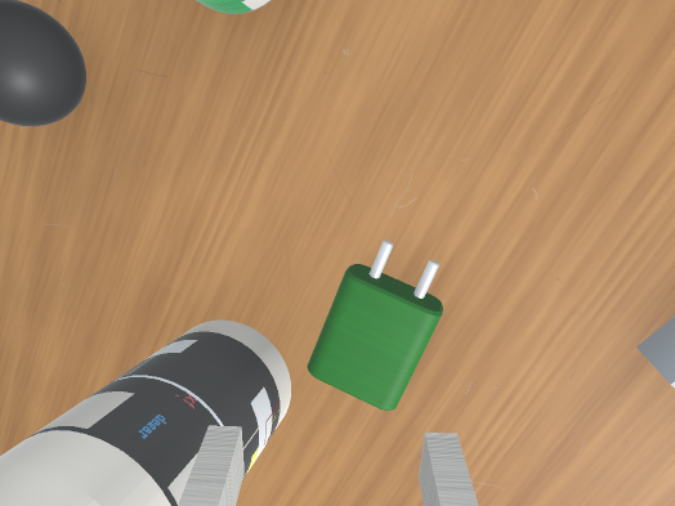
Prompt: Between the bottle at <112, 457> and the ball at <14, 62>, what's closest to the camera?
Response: Closer: the bottle

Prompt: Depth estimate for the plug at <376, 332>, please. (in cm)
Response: 17.7 cm.

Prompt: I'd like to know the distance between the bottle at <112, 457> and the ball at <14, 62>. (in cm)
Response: It's about 14.0 cm.

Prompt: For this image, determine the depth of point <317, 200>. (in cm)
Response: The camera is 19.5 cm from point <317, 200>.

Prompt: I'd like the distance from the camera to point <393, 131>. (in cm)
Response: 18.2 cm from the camera.

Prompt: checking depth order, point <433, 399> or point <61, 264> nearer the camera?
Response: It's point <433, 399>.

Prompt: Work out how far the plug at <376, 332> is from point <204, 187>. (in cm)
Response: Somewhere around 9.8 cm.

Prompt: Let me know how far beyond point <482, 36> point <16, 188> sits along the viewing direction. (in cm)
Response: 6.3 cm, approximately.

